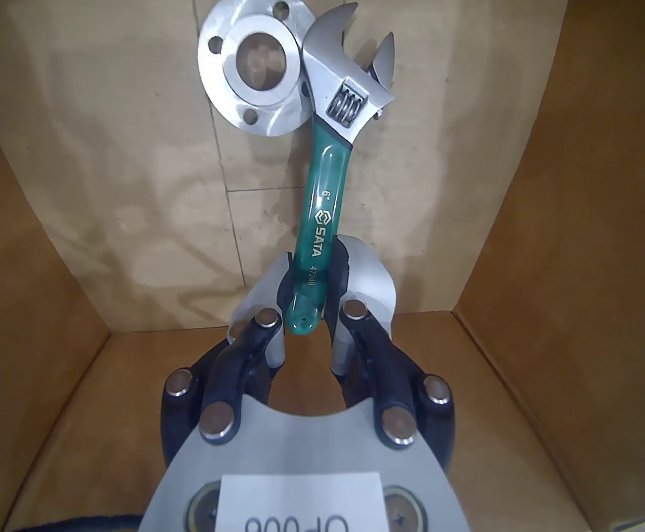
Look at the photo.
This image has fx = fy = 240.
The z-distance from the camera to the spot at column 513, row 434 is 0.129 meters.
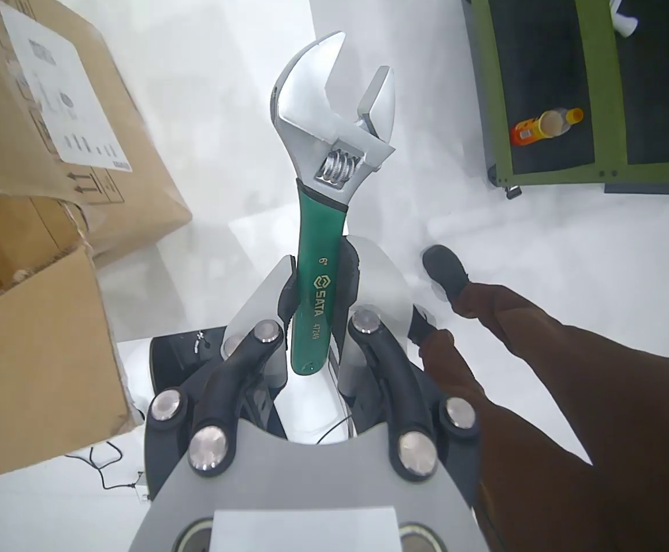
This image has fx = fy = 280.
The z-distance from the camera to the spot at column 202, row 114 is 0.288 meters.
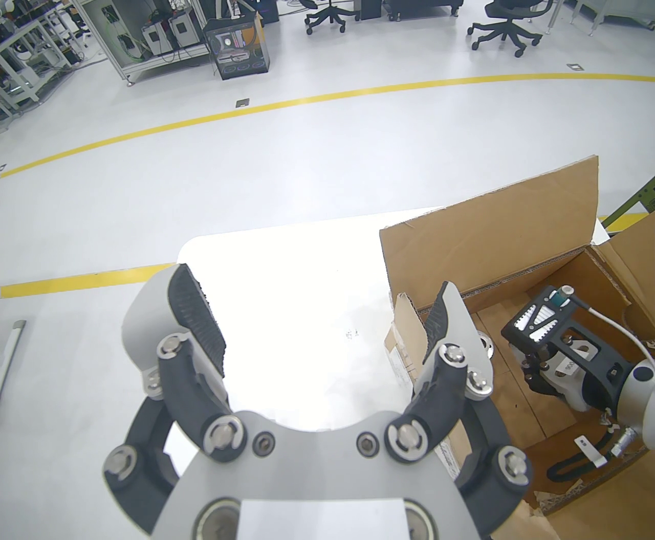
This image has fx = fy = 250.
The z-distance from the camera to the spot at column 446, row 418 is 0.069 meters.
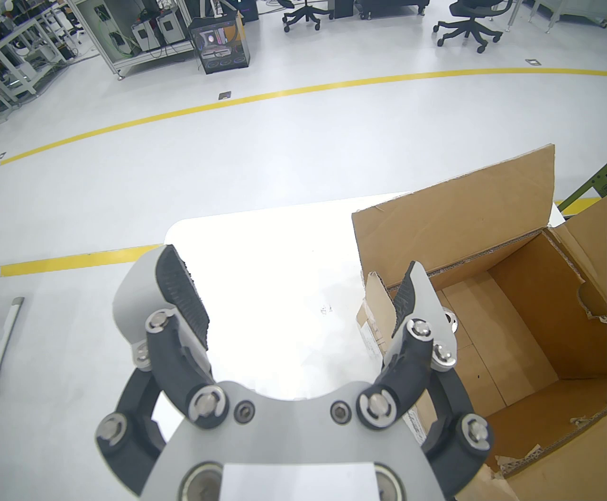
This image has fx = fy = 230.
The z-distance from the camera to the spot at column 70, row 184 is 1.693 meters.
